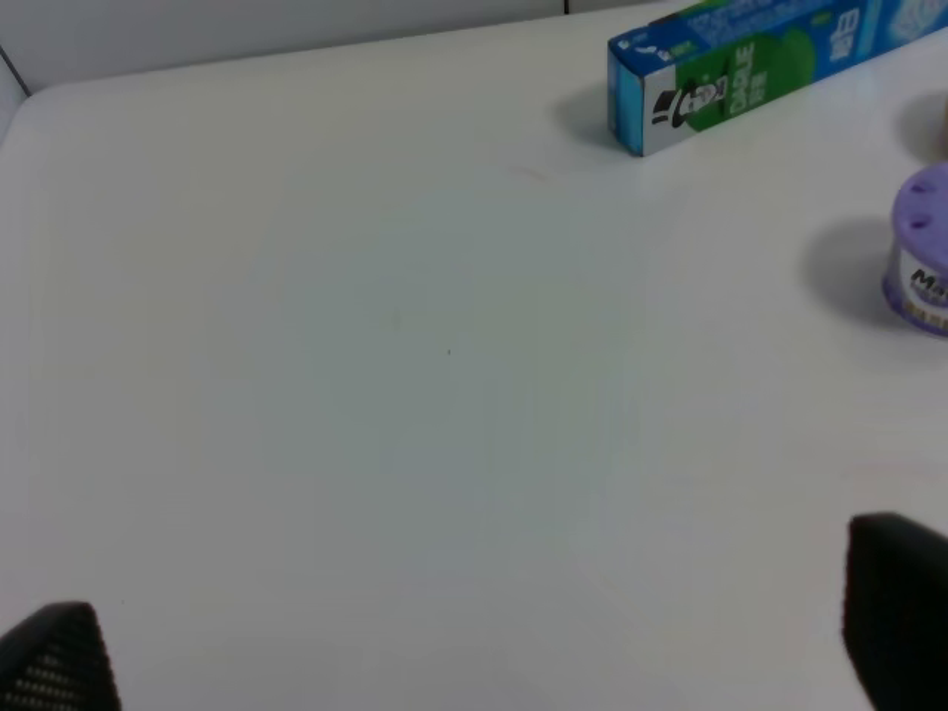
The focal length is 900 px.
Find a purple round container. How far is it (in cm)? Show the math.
Position in the image: (922, 252)
Opposite edges: (914, 174), (914, 325)
Apparent size = 325 - 174 = 151 px
Physical size ≈ 7.4 cm
Depth = focal length * physical size / apparent size = 900 * 7.4 / 151 = 44.1 cm
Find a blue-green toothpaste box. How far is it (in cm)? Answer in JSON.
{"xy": [741, 76], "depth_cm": 54.0}
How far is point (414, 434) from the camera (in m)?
0.445
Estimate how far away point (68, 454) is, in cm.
45.6
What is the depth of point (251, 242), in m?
0.540
